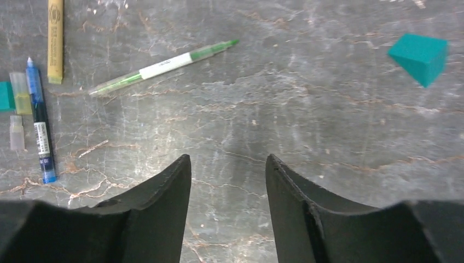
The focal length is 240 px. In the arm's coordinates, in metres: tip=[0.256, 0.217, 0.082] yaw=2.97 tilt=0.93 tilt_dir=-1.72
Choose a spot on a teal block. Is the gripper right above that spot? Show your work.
Teal block: at (418, 52)
Where the gripper would land: (231, 153)
Gap right in the picture ~ 0.160 m
Gap up in the picture ~ 0.087 m
Picture right, in the arm's axes = (cos(yaw), sin(yaw)) = (cos(2.97), sin(2.97)) = (-0.985, 0.171)
Picture up, in the arm's axes = (-sin(yaw), cos(yaw)) = (-0.171, -0.985)
Move = gap right * picture right + gap up * picture up = 0.160 * (-0.985, 0.171) + 0.087 * (-0.171, -0.985) = (-0.172, -0.058) m
Goal = tip + move = (0.256, 0.217) + (-0.172, -0.058) = (0.084, 0.159) m
Distance to move = sqrt((-0.172)**2 + (-0.058)**2) = 0.182 m
Lined up (within 0.02 m)? 0.182 >= 0.02, so no
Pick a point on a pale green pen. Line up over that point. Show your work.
Pale green pen: at (207, 51)
Where the gripper would land: (231, 153)
Gap right in the picture ~ -0.023 m
Gap up in the picture ~ 0.096 m
Picture right, in the arm's axes = (cos(yaw), sin(yaw)) = (cos(2.97), sin(2.97)) = (-0.985, 0.171)
Picture up, in the arm's axes = (-sin(yaw), cos(yaw)) = (-0.171, -0.985)
Move = gap right * picture right + gap up * picture up = -0.023 * (-0.985, 0.171) + 0.096 * (-0.171, -0.985) = (0.006, -0.098) m
Goal = tip + move = (0.256, 0.217) + (0.006, -0.098) = (0.262, 0.119) m
Distance to move = sqrt(0.006**2 + (-0.098)**2) = 0.098 m
Lined up to begin with (within 0.02 m)? 0.098 >= 0.02, so no
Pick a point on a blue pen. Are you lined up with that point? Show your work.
Blue pen: at (39, 110)
Where the gripper would land: (231, 153)
Gap right in the picture ~ -0.180 m
Gap up in the picture ~ 0.040 m
Picture right, in the arm's axes = (cos(yaw), sin(yaw)) = (cos(2.97), sin(2.97)) = (-0.985, 0.171)
Picture up, in the arm's axes = (-sin(yaw), cos(yaw)) = (-0.171, -0.985)
Move = gap right * picture right + gap up * picture up = -0.180 * (-0.985, 0.171) + 0.040 * (-0.171, -0.985) = (0.170, -0.070) m
Goal = tip + move = (0.256, 0.217) + (0.170, -0.070) = (0.426, 0.147) m
Distance to move = sqrt(0.170**2 + (-0.070)**2) = 0.184 m
Lined up (within 0.02 m)? 0.184 >= 0.02, so no
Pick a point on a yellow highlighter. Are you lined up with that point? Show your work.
Yellow highlighter: at (57, 63)
Where the gripper would land: (231, 153)
Gap right in the picture ~ -0.162 m
Gap up in the picture ~ 0.084 m
Picture right, in the arm's axes = (cos(yaw), sin(yaw)) = (cos(2.97), sin(2.97)) = (-0.985, 0.171)
Picture up, in the arm's axes = (-sin(yaw), cos(yaw)) = (-0.171, -0.985)
Move = gap right * picture right + gap up * picture up = -0.162 * (-0.985, 0.171) + 0.084 * (-0.171, -0.985) = (0.145, -0.110) m
Goal = tip + move = (0.256, 0.217) + (0.145, -0.110) = (0.401, 0.107) m
Distance to move = sqrt(0.145**2 + (-0.110)**2) = 0.182 m
Lined up (within 0.02 m)? 0.182 >= 0.02, so no
